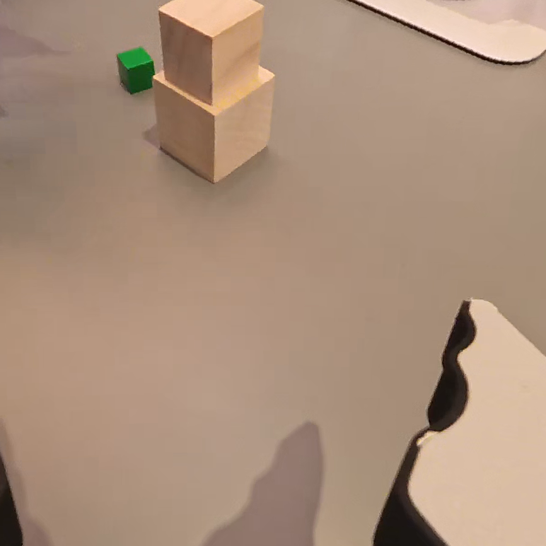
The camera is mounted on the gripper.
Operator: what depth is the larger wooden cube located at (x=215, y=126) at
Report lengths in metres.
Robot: 0.287
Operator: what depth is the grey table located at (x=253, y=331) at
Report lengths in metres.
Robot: 0.260
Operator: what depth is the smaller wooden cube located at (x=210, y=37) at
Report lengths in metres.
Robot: 0.254
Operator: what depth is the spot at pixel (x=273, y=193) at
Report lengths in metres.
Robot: 0.320
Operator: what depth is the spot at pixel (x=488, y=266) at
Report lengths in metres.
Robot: 0.301
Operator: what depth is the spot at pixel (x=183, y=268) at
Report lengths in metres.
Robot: 0.279
